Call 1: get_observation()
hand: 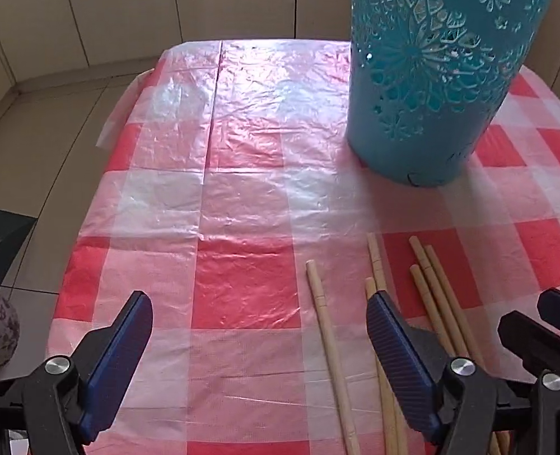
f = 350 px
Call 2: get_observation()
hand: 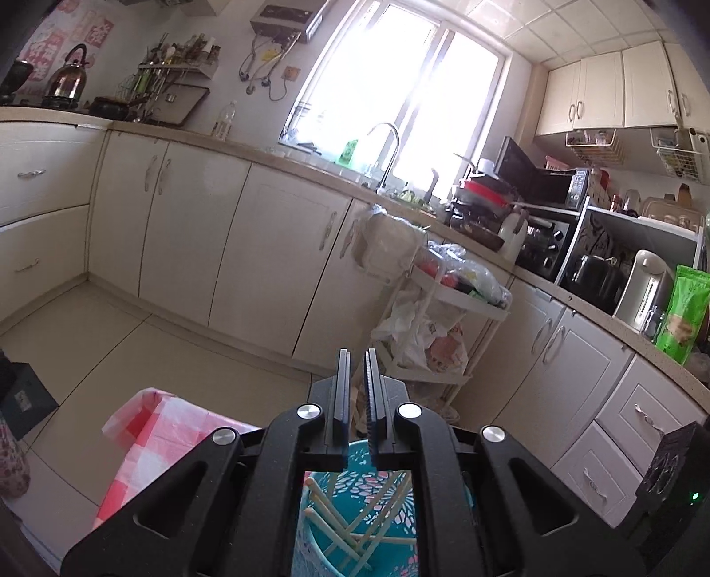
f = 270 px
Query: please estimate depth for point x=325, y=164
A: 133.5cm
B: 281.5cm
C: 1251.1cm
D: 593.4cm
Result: A
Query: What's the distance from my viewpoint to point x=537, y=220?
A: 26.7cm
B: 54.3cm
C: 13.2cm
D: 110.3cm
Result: D
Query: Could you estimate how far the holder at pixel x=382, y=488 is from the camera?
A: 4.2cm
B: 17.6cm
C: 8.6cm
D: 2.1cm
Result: B
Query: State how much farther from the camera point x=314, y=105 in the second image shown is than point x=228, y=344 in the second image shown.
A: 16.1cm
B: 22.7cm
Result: B
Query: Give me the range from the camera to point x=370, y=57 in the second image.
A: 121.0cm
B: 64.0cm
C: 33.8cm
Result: A
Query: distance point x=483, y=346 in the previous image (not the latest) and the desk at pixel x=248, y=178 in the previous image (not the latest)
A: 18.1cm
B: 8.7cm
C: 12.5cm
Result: A
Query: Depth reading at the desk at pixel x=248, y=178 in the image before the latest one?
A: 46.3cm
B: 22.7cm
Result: B
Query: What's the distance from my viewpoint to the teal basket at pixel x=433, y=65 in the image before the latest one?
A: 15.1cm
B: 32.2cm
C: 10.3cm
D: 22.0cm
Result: A
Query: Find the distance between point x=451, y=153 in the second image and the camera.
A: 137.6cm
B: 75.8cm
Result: A
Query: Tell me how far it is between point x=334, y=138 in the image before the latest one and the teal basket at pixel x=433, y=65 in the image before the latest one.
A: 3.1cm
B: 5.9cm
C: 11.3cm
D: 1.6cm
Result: C
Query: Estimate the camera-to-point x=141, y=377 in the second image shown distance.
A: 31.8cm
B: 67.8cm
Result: B
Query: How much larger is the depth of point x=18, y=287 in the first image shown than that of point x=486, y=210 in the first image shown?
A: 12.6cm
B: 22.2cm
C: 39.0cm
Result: C
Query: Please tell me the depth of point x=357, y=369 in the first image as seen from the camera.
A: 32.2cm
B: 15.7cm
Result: B
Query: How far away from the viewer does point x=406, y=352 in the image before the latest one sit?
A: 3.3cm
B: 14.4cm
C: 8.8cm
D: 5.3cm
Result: C
